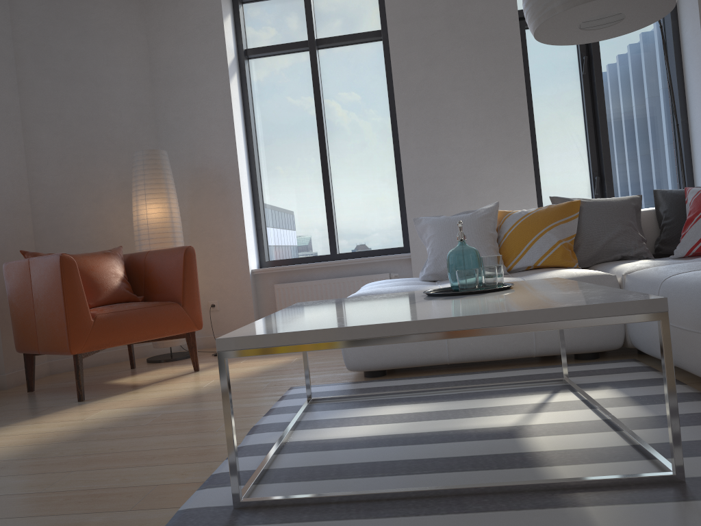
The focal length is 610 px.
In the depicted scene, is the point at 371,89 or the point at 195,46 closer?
the point at 195,46

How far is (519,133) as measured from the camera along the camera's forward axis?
4.66 metres

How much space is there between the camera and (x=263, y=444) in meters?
2.06

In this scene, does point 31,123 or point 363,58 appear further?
point 363,58

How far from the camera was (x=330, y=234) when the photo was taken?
5164mm

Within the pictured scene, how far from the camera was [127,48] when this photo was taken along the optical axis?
4847 mm

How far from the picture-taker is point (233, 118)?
16.0ft

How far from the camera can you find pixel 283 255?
534cm

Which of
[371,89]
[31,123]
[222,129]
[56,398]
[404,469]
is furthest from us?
[371,89]

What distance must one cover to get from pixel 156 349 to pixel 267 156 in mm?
1887

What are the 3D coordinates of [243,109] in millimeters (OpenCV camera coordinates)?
(-922, -1322, 5222)

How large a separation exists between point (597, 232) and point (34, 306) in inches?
127

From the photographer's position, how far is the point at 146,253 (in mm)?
4033

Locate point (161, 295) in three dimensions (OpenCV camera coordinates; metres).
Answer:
(-1.20, 0.21, 3.84)

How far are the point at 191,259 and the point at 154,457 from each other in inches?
74.0

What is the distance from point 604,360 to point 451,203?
2091 millimetres

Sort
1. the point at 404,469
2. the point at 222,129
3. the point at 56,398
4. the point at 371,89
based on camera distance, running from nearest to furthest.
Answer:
1. the point at 404,469
2. the point at 56,398
3. the point at 222,129
4. the point at 371,89

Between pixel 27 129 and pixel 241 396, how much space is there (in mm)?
2783

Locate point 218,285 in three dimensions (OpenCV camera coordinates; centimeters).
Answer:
(-108, 19, 493)

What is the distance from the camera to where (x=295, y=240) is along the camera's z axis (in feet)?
17.5

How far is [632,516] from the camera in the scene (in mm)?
1277

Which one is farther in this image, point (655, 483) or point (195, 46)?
point (195, 46)

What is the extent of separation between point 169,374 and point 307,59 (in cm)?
297
